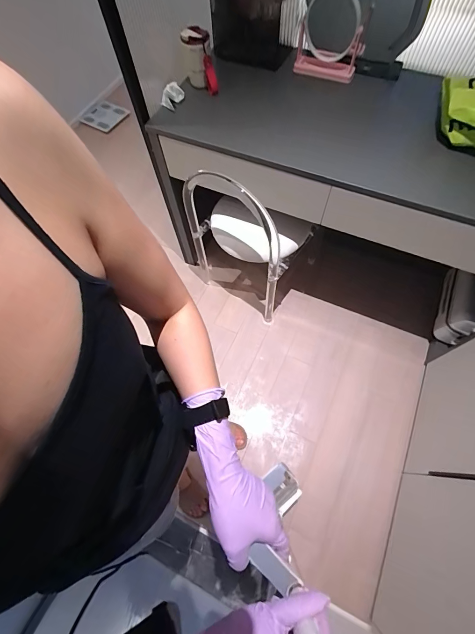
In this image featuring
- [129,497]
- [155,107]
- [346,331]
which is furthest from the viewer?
[346,331]

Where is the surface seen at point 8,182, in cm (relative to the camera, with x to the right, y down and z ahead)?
(-12.1, -7.1, 16.2)

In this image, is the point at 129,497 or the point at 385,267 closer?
the point at 129,497

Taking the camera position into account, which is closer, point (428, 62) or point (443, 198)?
point (443, 198)

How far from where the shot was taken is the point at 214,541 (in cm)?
116.4

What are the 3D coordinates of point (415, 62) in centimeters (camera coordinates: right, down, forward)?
(93.0, -132.8, 159.2)

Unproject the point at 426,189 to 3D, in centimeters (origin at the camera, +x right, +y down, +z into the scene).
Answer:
(68.3, -46.0, 110.5)

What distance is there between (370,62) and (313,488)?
1.557m

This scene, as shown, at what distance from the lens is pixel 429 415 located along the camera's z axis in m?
1.205

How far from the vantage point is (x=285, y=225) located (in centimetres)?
110.8

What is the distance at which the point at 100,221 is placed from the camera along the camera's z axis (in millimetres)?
223

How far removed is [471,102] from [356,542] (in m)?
1.419

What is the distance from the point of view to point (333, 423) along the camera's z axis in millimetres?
1332

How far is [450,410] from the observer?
3.768ft

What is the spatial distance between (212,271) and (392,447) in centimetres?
114.3

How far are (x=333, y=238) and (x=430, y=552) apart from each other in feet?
4.141

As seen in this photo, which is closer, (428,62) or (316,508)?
(316,508)

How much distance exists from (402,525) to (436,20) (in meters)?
2.255

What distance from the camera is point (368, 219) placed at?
89.0 cm

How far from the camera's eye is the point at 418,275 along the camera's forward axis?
147.1 cm

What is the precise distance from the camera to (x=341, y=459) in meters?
1.262

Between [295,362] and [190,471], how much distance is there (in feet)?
2.117

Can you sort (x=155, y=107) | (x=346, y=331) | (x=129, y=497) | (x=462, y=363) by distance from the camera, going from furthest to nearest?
(x=346, y=331) > (x=462, y=363) > (x=155, y=107) > (x=129, y=497)
